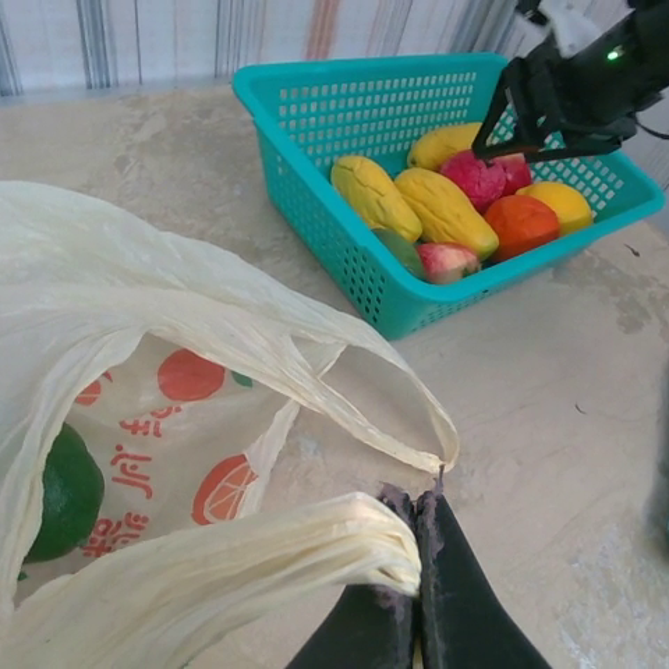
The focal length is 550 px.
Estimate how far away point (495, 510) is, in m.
0.386
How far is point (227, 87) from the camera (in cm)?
59.5
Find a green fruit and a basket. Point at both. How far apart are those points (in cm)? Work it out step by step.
Green fruit: at (73, 477), depth ~ 26.5 cm
Basket: at (326, 110), depth ~ 50.0 cm
Offset in the image plane ~ 29.0 cm
Depth offset = 50.0 - 26.5 = 23.5 cm
Straight-line distance = sqrt(offset in the image plane**2 + depth offset**2) = sqrt(29.0**2 + 23.5**2) = 37.3 cm
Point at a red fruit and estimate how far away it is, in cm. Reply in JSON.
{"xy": [448, 261], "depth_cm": 45.0}
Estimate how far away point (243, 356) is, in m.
0.307
